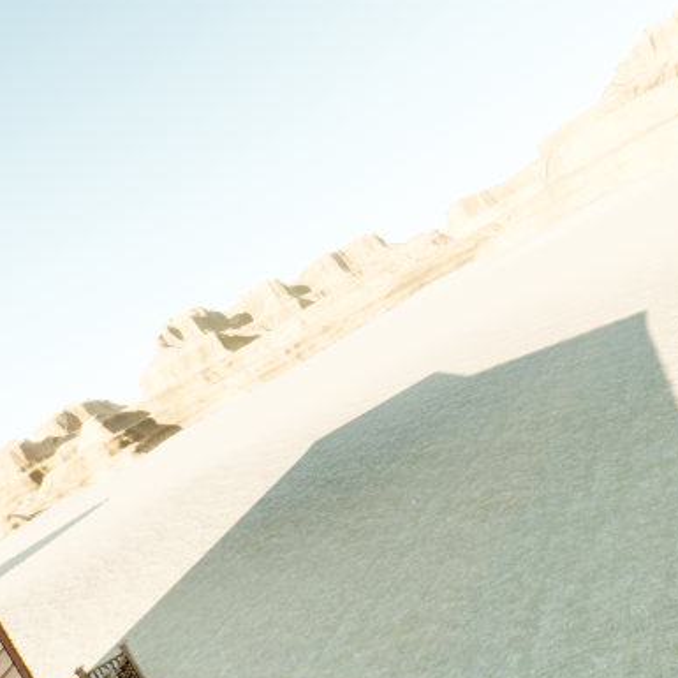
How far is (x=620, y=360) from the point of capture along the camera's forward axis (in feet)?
49.9

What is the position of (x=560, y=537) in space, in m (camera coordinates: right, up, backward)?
(3.41, -3.11, -8.84)

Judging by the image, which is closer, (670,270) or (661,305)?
(661,305)

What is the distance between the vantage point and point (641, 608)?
21.9 feet

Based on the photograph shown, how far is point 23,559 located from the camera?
139 ft

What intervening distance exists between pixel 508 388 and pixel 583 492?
845 cm

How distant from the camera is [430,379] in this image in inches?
1020

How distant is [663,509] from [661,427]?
2.81m

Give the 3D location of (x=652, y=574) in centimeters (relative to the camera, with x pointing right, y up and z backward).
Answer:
(386, -295, -711)

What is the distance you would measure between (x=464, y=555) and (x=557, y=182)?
8127cm

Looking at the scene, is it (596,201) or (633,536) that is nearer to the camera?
(633,536)

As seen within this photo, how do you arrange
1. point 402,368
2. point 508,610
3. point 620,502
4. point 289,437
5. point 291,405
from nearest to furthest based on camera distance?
point 508,610 → point 620,502 → point 289,437 → point 402,368 → point 291,405

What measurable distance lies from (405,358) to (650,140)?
2273 inches

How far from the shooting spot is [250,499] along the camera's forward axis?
21.9 meters

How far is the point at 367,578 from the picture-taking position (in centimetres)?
1076

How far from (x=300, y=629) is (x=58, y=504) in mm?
76934

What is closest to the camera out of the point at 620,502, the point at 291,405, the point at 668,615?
the point at 668,615

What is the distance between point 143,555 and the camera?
2233 centimetres

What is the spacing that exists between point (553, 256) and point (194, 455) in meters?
34.9

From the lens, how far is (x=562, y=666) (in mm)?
6414

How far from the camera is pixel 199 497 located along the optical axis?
92.0ft

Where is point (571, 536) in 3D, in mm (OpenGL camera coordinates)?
(3531, -3050, -8746)

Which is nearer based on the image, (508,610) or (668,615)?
(668,615)
